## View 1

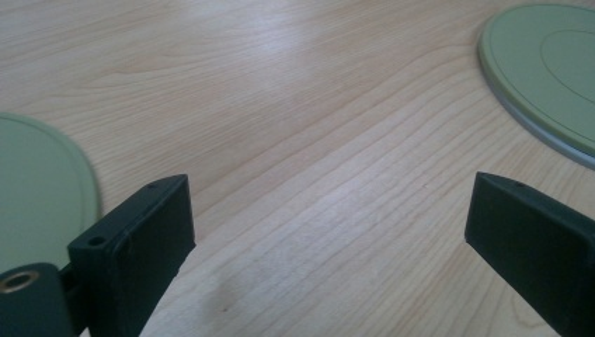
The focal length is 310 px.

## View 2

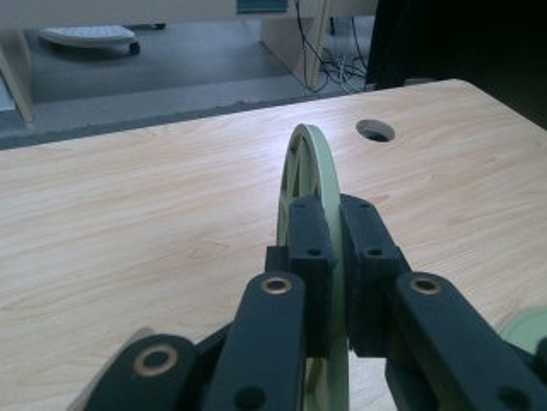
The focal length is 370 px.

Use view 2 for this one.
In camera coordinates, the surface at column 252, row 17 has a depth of 146.4 cm.
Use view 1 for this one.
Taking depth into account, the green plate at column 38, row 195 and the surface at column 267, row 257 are 10.7 cm apart.
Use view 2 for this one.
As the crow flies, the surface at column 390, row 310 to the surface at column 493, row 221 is 34.3 cm.
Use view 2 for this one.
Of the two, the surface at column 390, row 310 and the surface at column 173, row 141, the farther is the surface at column 173, row 141.
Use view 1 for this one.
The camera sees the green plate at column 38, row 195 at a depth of 13.6 cm.
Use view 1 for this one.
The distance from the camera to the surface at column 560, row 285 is 6.6 cm.
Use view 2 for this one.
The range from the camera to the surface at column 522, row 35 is 102.0 cm.
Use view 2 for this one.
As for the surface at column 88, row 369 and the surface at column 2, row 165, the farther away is the surface at column 2, row 165.
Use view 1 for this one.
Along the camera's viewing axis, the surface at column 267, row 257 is 13.4 cm out.
